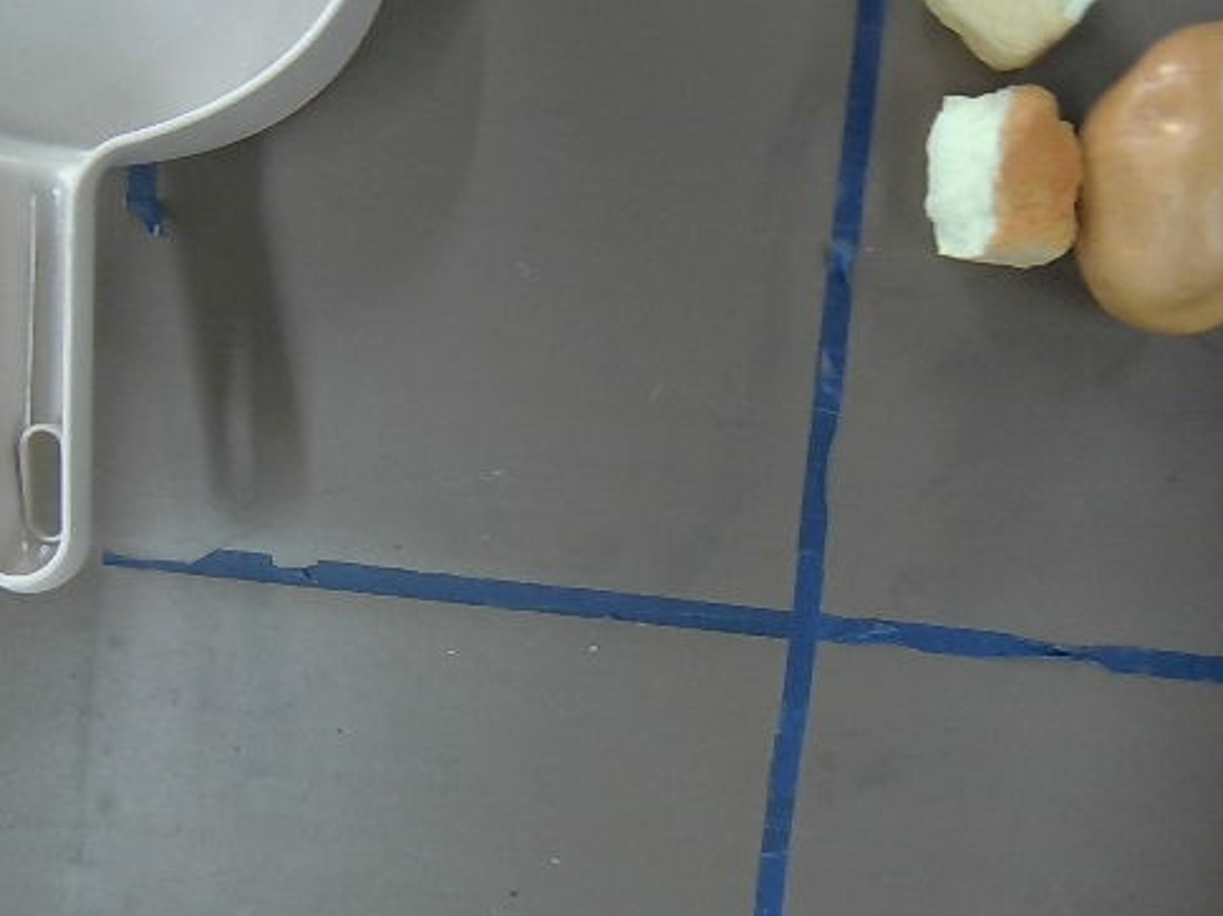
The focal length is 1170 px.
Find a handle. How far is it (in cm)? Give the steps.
Pixel: (36, 253)
Edges: (29, 591), (35, 165)
Size in the image = √((35 - 29)² + (591 - 165)²) = 426 px
Physical size ≈ 12.5 cm
Distance from the camera = focal length · physical size / size in the image = 1170 · 12.5 / 426 = 34.3 cm
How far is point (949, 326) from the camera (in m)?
0.41
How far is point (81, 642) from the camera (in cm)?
42.0
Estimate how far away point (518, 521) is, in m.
0.42
